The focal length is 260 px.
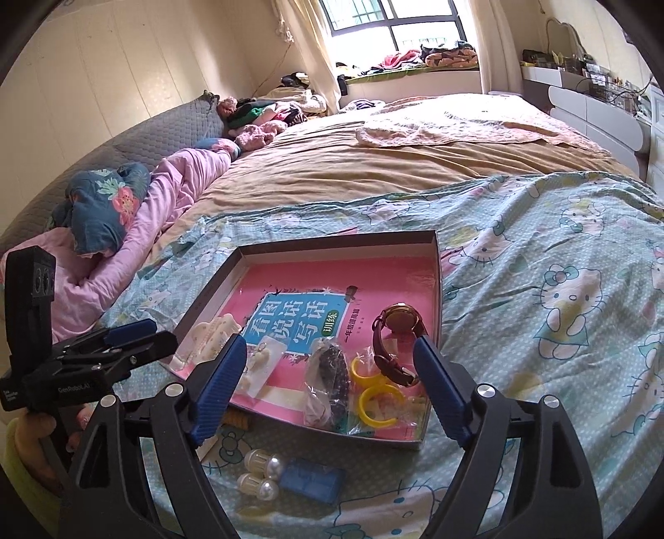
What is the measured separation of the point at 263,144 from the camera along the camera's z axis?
1326 mm

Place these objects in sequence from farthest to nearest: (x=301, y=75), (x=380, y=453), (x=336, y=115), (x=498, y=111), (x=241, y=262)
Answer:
1. (x=301, y=75)
2. (x=336, y=115)
3. (x=498, y=111)
4. (x=241, y=262)
5. (x=380, y=453)

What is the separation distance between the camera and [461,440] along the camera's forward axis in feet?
0.198

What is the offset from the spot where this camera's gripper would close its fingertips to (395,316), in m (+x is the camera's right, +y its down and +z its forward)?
(0.058, 0.003, 0.092)

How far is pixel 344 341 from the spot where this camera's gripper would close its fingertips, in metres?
0.119

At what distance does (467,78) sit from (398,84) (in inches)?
29.27

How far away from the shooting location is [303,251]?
0.358 meters

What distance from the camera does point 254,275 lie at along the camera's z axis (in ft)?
1.262

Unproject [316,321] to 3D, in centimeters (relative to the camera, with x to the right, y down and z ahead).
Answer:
(-1.5, 5.3, 27.4)

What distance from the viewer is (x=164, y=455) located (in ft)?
0.147

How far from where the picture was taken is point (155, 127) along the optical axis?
1256 mm

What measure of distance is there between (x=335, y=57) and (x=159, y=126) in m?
2.138

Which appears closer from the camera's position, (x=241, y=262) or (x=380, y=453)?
(x=380, y=453)

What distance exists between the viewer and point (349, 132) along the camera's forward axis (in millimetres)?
946

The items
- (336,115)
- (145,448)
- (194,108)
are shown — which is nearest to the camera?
(145,448)

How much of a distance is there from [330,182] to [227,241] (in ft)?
0.898

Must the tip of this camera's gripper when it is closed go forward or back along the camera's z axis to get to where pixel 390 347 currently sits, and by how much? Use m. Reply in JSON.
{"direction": "forward", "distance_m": 0.093}

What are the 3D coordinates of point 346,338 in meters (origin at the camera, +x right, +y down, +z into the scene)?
(0.016, 0.065, 0.246)

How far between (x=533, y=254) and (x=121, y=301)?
810 millimetres

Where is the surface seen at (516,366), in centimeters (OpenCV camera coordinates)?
(15.5, 7.8, 15.9)

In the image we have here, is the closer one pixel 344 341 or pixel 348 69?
pixel 344 341

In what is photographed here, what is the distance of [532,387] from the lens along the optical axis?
143 mm

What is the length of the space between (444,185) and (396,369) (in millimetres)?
353

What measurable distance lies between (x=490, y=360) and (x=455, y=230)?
188mm

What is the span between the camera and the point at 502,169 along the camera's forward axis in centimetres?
38.9

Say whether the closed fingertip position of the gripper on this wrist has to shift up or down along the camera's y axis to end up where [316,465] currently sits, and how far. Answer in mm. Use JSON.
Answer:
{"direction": "down", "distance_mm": 103}

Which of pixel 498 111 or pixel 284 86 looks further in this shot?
pixel 284 86
